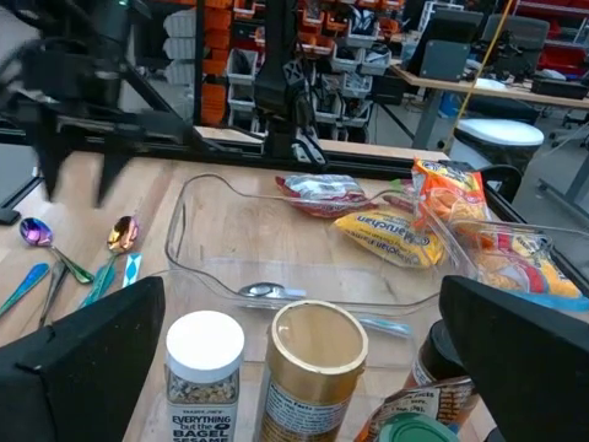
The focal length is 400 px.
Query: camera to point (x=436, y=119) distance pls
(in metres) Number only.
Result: 2.668
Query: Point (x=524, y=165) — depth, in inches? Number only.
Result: 82.2
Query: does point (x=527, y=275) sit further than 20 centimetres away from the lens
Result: yes
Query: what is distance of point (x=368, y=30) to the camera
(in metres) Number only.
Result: 2.020
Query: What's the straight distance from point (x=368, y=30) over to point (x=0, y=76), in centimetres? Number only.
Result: 198.1
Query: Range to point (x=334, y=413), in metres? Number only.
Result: 0.218
